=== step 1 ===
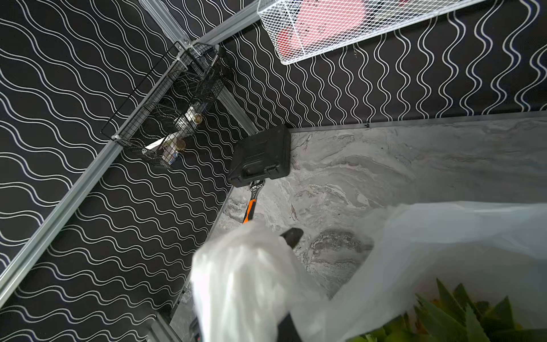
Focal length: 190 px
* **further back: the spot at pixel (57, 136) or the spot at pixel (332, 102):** spot at pixel (332, 102)
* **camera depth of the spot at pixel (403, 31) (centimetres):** 41
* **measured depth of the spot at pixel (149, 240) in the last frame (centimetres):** 60
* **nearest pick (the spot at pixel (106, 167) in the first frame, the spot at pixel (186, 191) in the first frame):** spot at pixel (106, 167) in the first frame
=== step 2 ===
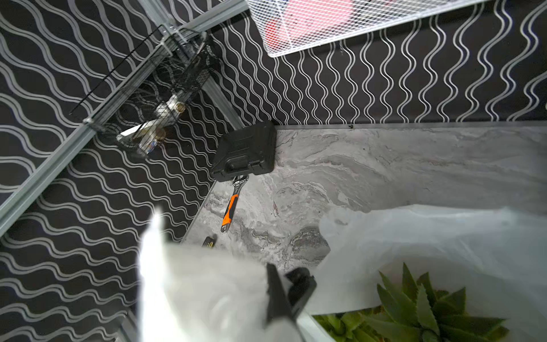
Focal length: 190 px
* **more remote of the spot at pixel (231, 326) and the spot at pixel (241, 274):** spot at pixel (241, 274)
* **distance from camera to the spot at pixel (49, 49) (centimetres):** 41
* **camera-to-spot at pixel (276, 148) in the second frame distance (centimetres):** 70
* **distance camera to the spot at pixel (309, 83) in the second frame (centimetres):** 58
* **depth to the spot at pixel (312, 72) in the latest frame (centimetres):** 55
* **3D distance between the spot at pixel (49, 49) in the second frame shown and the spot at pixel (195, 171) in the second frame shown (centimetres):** 46
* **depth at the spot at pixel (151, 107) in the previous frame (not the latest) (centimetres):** 55
